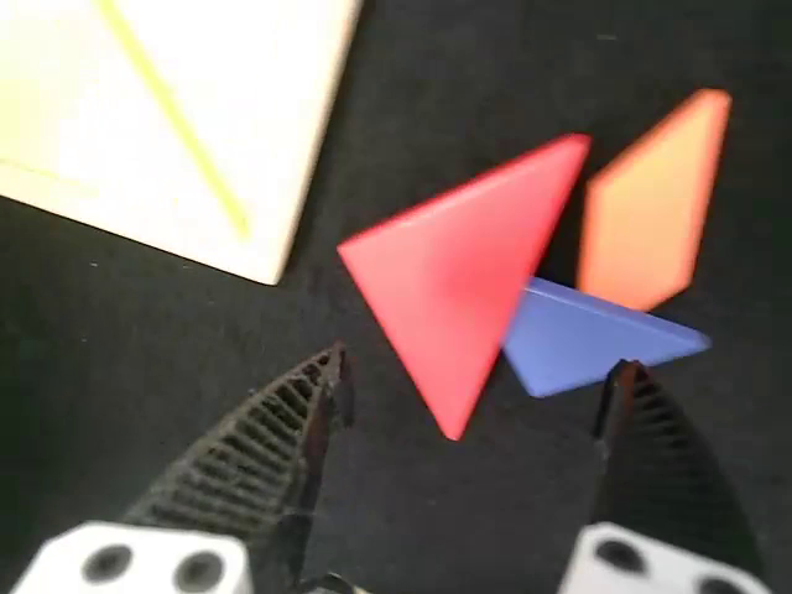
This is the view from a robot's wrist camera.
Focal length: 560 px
The span of the orange parallelogram from edge to edge is 0.032 m.
In the real world, the longest dimension of the orange parallelogram is about 0.051 m.
As the crow flies, the red triangle near x=463, y=277 to the orange parallelogram near x=650, y=204 is 0.052 m.
